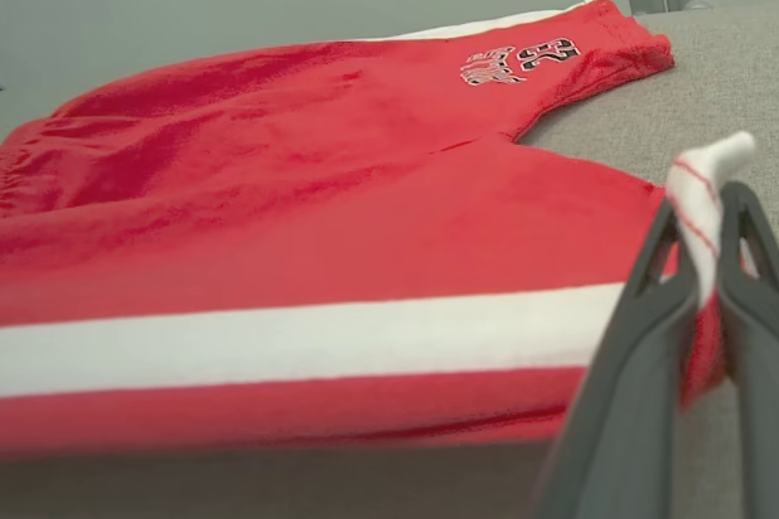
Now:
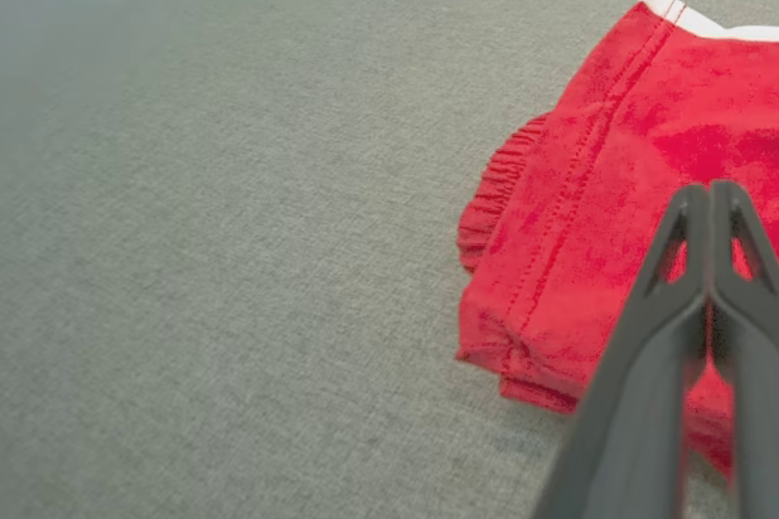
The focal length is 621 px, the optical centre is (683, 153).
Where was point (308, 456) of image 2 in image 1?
out of view
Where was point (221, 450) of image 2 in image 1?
out of view
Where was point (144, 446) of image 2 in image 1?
out of view
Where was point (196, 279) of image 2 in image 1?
out of view
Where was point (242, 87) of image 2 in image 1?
out of view
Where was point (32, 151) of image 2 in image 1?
out of view
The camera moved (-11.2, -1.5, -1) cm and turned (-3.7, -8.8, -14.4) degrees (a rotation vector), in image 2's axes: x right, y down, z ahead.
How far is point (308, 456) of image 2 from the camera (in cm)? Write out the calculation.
Match in image 1: out of view, so can't triangulate
Depth by eye ≈ 17.7 cm
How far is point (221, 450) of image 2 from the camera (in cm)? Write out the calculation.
Match in image 1: out of view, so can't triangulate
Depth by eye ≈ 17.8 cm
